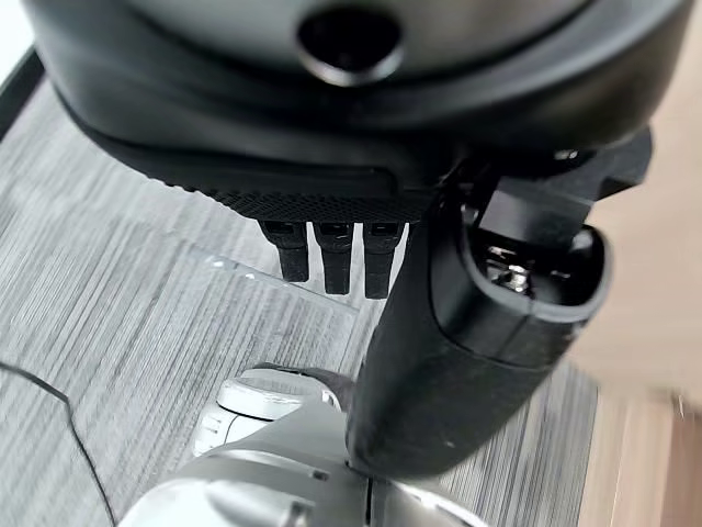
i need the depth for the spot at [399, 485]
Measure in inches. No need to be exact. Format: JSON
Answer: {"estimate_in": 4}
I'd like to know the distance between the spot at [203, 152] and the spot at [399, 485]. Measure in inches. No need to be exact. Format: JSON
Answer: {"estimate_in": 4}
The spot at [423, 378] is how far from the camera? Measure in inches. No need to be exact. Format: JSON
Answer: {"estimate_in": 3}
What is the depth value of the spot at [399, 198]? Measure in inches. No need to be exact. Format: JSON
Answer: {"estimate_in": 3}
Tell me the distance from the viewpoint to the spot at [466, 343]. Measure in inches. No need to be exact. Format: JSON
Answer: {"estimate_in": 2}
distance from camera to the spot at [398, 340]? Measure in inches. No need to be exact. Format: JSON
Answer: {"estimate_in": 3}
